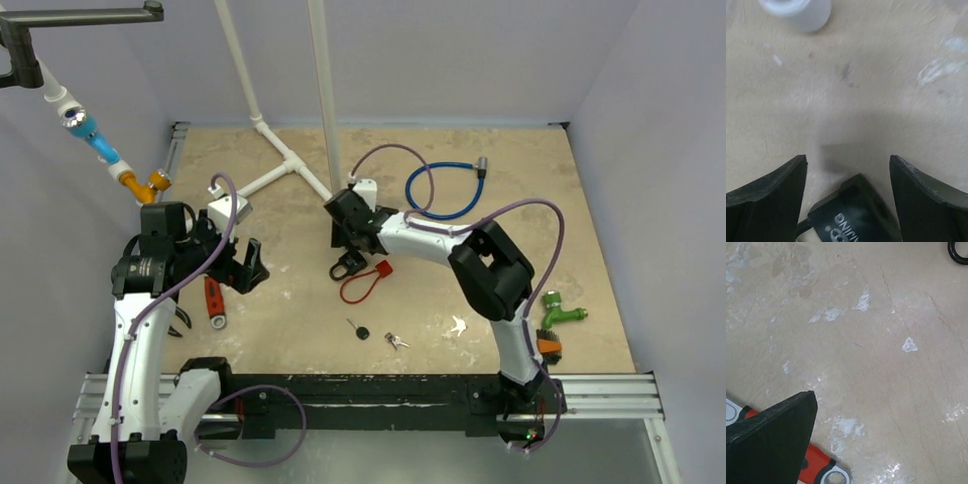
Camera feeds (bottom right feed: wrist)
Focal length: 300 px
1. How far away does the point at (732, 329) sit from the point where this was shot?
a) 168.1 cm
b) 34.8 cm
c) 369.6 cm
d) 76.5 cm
b
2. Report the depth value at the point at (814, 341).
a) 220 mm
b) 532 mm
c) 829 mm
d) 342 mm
d
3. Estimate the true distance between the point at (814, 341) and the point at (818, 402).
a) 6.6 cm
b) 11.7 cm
a
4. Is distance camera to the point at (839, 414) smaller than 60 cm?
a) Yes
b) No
a
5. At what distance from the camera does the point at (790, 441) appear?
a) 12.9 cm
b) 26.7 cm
a
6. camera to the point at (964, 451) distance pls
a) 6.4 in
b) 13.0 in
b
